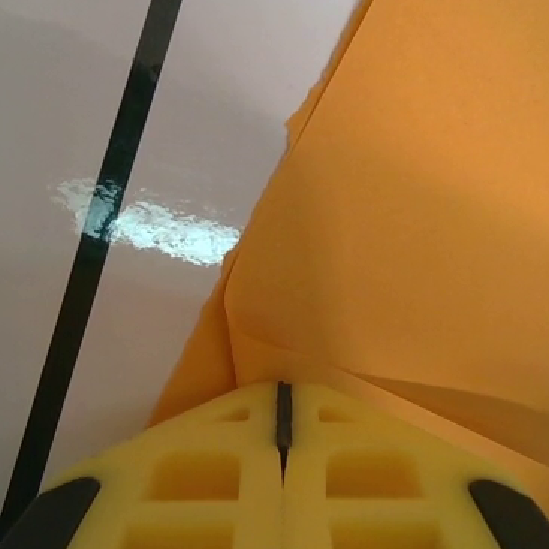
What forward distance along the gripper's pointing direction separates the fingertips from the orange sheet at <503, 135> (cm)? 3.4 centimetres
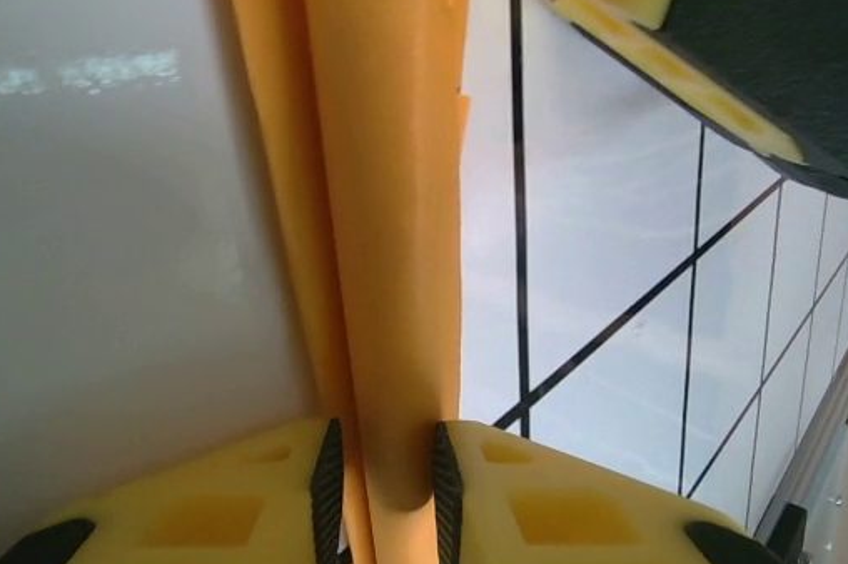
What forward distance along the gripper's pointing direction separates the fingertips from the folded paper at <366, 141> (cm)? 0.8 centimetres
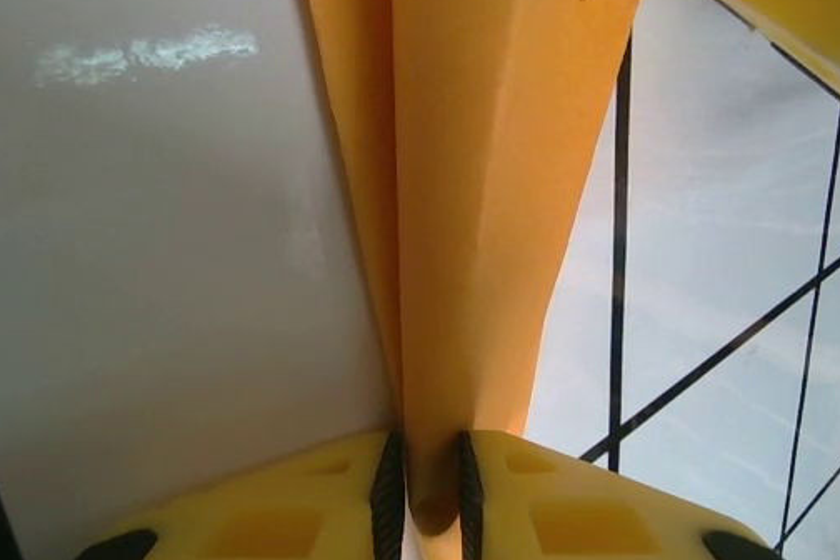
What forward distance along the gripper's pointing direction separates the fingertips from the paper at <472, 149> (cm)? 0.8 centimetres
